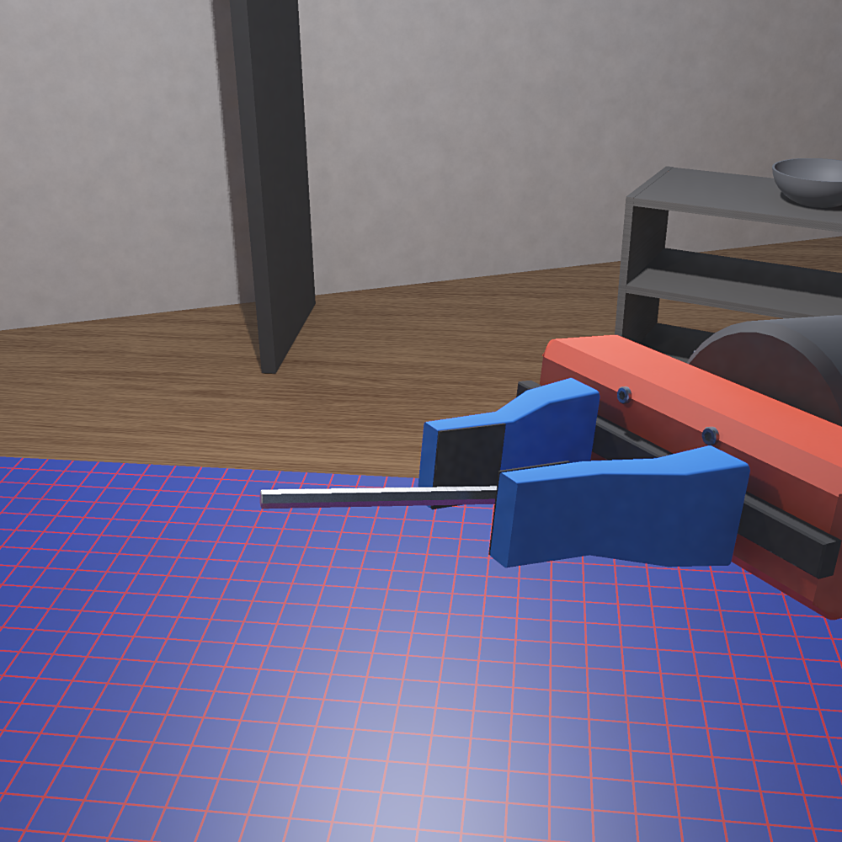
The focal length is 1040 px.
Q1. i need the depth for the spot at (675, 354)
No need to be exact.
A1. About 170 cm

Q2. i need the depth for the spot at (769, 578)
No need to be exact.
A2. About 26 cm

Q3. i need the depth for the spot at (119, 622)
No need to be exact.
A3. About 62 cm

Q4. i need the depth for the spot at (632, 333)
No need to be exact.
A4. About 170 cm

Q5. i need the depth for the spot at (498, 434)
No need to be exact.
A5. About 27 cm

Q6. i need the depth for the spot at (637, 503)
No need to be exact.
A6. About 25 cm

